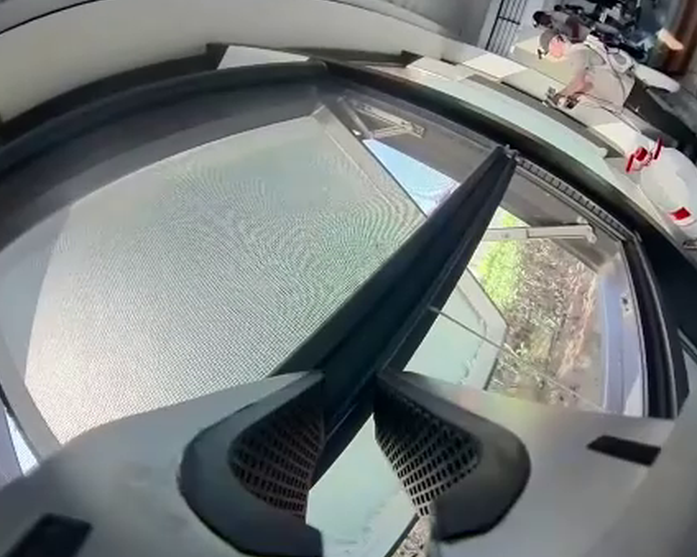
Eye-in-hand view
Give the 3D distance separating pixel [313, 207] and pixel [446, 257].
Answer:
37.3 centimeters
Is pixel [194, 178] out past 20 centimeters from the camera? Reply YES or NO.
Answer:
YES
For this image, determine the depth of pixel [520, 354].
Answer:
175.5 centimeters
